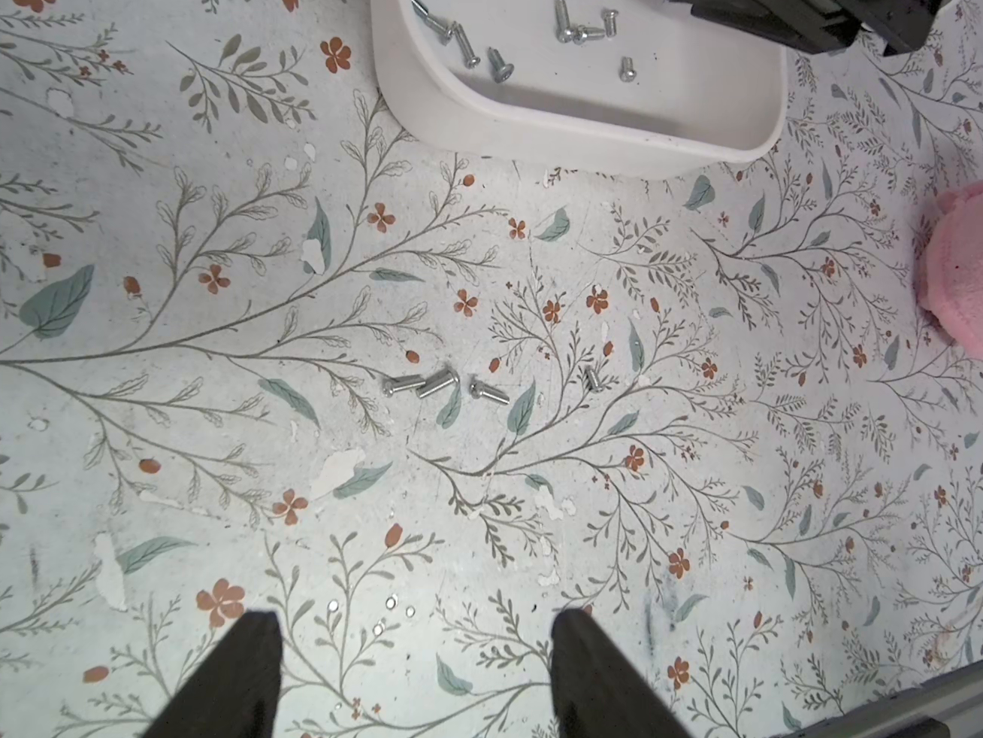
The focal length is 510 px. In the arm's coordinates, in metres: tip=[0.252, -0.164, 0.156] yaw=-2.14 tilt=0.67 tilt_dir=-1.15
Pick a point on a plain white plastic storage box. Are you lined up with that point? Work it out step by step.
Plain white plastic storage box: pixel (701, 107)
Where the gripper would land if lowered straight down: (295, 493)
Gap right in the picture ≈ 0.258 m
Gap up in the picture ≈ 0.218 m
Picture right, in the arm's axes = (cos(yaw), sin(yaw)) = (cos(-2.14), sin(-2.14)) = (-0.539, -0.842)
Picture up, in the arm's axes = (-sin(yaw), cos(yaw)) = (0.842, -0.539)
Move = gap right · picture right + gap up · picture up = 0.258 · (-0.539, -0.842) + 0.218 · (0.842, -0.539) = (0.044, -0.335) m
New position = tip + move = (0.252, -0.164) + (0.044, -0.335) = (0.296, -0.499) m
Distance to move = √(0.044² + (-0.335)²) = 0.338 m
Lined up (within 0.02 m)? 0.338 ≥ 0.02, so no
